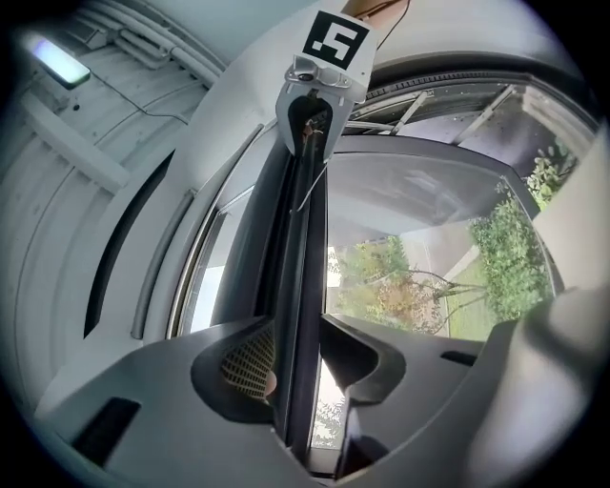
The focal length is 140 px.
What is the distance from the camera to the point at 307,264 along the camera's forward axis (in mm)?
149

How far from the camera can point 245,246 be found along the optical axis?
5.73 inches

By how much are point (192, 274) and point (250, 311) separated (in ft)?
2.174

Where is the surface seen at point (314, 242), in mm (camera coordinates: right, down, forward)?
(11, -1, 162)

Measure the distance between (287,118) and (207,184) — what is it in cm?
60.8

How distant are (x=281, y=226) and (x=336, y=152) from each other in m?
0.345

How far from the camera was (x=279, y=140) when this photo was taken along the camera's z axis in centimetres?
26.6

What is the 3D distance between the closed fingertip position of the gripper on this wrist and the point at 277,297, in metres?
0.042

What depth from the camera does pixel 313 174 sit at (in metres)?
0.202

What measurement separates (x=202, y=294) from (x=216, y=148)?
2.007ft

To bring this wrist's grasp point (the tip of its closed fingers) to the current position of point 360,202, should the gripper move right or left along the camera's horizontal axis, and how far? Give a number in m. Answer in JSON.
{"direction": "right", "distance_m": 0.219}

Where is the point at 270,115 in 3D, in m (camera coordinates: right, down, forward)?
(-0.106, -0.395, 0.355)

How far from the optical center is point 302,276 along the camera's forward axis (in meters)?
0.145

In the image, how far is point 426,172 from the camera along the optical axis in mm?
366

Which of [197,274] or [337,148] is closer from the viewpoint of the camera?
[337,148]

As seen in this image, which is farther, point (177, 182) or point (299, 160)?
point (177, 182)

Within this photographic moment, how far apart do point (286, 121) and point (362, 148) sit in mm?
283

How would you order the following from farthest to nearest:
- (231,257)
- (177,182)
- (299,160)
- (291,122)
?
(177,182) → (299,160) → (291,122) → (231,257)

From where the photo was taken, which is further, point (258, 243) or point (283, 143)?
point (283, 143)

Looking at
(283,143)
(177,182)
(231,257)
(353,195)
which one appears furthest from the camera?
(177,182)

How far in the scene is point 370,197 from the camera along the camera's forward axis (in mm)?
522

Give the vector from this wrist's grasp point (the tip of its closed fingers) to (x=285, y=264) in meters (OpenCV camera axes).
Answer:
(-0.027, -0.032, 0.033)

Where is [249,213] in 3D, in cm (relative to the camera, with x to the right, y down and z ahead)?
(-6.8, -3.8, 17.1)

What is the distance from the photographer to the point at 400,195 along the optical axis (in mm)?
486

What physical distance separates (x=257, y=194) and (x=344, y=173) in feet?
1.183

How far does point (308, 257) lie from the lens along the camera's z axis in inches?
6.00

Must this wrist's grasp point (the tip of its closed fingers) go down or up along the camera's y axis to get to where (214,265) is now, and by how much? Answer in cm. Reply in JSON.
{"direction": "down", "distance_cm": 5.0}
